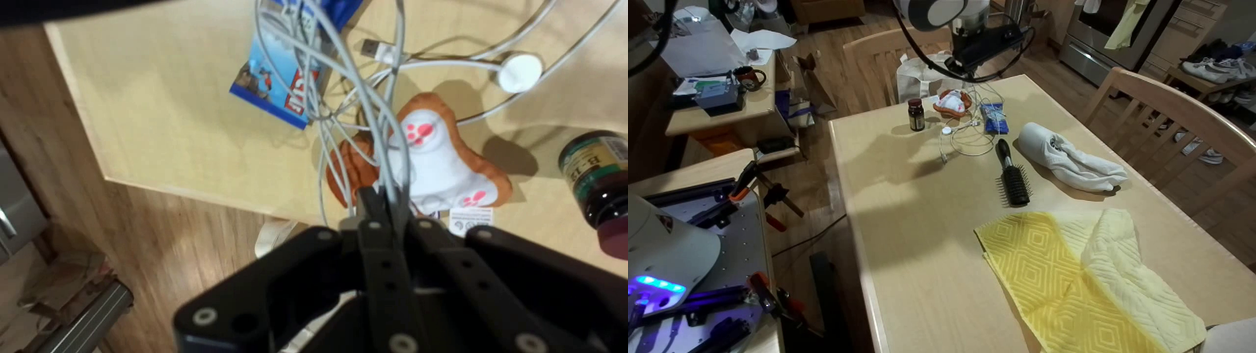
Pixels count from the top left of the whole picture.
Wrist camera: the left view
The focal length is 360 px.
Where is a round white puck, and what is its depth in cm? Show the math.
Pixel: (520, 72)
Opposite edges: (501, 63), (537, 82)
Size in the image = sqrt((537 - 501)^2 + (82 - 63)^2) = 41 px
Real size ≈ 2.9 cm
Distance = focal length * real size / size in the image = 360 * 2.9 / 41 = 25.5 cm
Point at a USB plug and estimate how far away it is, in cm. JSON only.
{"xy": [385, 52], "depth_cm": 27.5}
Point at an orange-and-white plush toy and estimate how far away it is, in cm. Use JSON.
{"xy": [437, 156], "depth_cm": 25.3}
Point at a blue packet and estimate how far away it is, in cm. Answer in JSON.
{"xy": [283, 72], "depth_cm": 28.7}
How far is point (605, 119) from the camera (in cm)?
26.7
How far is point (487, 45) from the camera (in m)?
0.258
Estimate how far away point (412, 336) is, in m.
0.071
